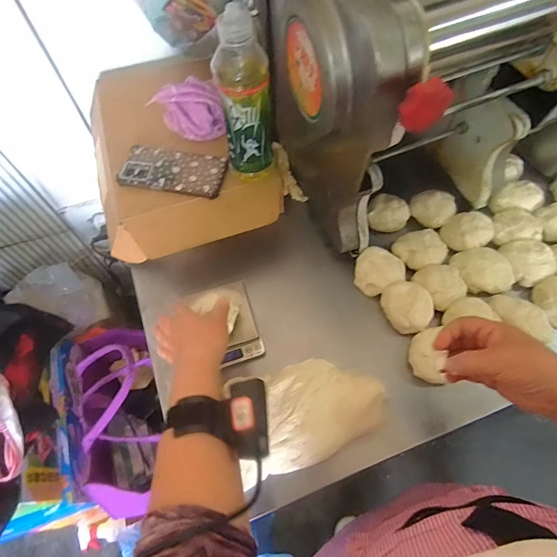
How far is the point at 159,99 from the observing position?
650mm

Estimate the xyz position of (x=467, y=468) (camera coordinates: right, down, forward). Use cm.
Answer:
(54.0, 54.2, 108.3)

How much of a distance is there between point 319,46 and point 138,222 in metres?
0.35

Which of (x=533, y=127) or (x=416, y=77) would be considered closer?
(x=416, y=77)

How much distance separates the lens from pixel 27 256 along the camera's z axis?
105.8 cm

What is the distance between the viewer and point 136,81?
0.73 metres

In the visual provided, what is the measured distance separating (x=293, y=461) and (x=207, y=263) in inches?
14.25

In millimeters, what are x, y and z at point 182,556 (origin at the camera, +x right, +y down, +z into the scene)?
(-70, 202, 277)

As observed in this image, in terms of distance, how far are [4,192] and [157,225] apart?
0.56 m

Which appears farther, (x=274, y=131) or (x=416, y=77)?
(x=274, y=131)

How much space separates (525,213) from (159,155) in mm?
598

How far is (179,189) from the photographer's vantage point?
0.58 m

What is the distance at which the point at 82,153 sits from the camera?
918 mm

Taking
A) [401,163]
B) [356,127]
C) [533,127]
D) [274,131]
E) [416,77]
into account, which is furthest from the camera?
[401,163]

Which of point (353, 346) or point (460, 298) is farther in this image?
point (353, 346)

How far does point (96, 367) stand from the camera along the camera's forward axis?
2.687 feet

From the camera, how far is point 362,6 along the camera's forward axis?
1.050ft

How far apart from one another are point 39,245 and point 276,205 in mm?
817

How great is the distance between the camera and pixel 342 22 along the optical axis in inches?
13.24

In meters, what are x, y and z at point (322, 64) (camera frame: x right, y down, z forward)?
(0.043, -0.205, 0.365)

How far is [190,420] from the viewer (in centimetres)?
35.5

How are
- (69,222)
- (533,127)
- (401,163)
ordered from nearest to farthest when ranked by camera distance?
(533,127) < (401,163) < (69,222)

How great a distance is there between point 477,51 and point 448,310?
13.12 inches
